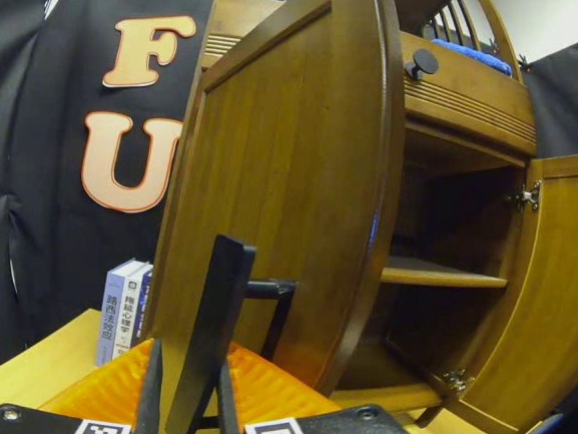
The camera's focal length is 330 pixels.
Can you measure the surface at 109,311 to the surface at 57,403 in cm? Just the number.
51.7
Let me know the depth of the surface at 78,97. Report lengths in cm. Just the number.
75.4
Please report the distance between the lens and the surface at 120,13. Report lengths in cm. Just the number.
76.5
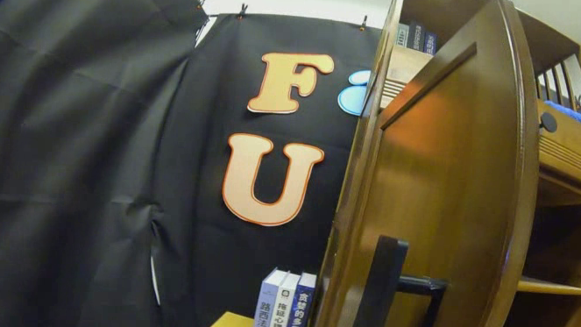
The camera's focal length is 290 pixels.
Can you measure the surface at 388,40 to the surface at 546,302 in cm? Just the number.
74.0
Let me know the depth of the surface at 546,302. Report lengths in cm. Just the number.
36.7
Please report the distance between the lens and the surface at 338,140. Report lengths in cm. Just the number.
89.2
